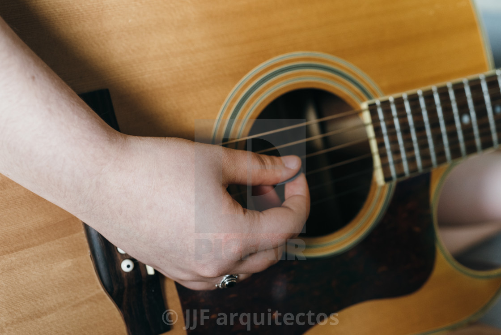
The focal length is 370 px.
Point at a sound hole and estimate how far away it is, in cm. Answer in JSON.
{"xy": [322, 154], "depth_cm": 24.7}
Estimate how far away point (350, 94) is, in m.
0.252
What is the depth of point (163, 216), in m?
0.172
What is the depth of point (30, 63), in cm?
16.0
